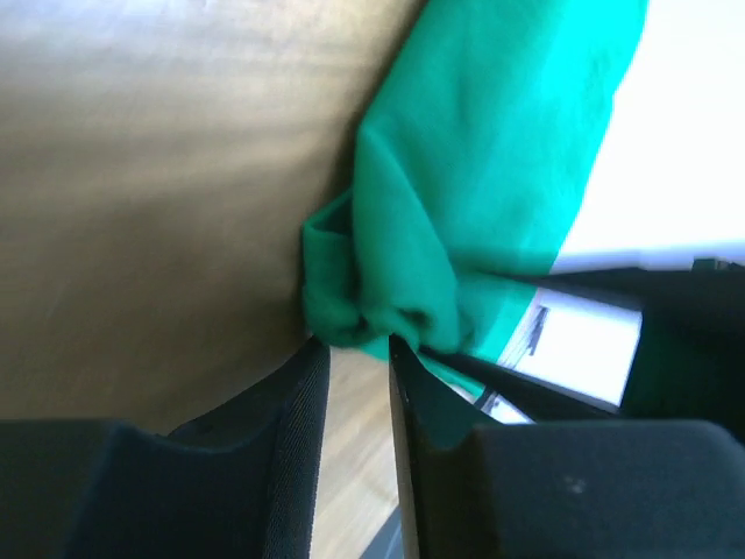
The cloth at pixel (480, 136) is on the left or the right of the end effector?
Right, judging by the image.

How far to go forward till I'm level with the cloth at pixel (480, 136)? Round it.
Approximately 3 centimeters.

